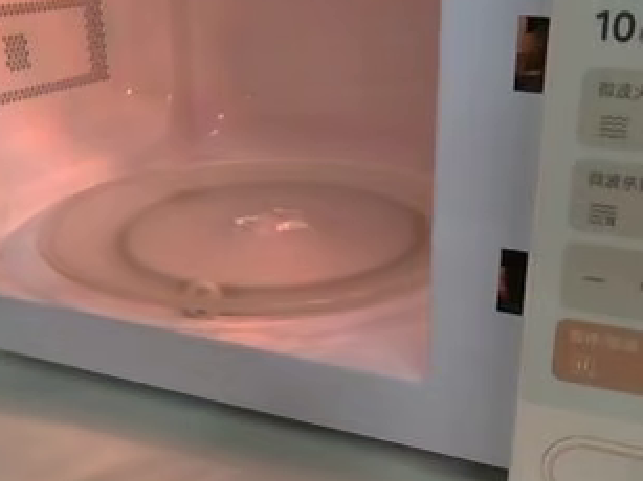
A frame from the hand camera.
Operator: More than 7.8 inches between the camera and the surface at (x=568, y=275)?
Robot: yes
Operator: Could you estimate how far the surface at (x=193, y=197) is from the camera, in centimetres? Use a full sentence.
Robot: The estimated depth of the surface at (x=193, y=197) from the camera is 52.8 centimetres.
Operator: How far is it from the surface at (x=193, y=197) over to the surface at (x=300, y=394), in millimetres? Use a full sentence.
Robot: The segment joining the surface at (x=193, y=197) and the surface at (x=300, y=394) has a length of 210 millimetres.
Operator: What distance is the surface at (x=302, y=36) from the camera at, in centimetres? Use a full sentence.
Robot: In camera coordinates, the surface at (x=302, y=36) has a depth of 61.5 centimetres.
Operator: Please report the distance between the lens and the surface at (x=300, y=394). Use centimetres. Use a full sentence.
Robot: The range from the camera to the surface at (x=300, y=394) is 35.2 centimetres.
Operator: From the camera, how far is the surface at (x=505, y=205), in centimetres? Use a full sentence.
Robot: From the viewpoint of this photo, the surface at (x=505, y=205) is 26.5 centimetres away.
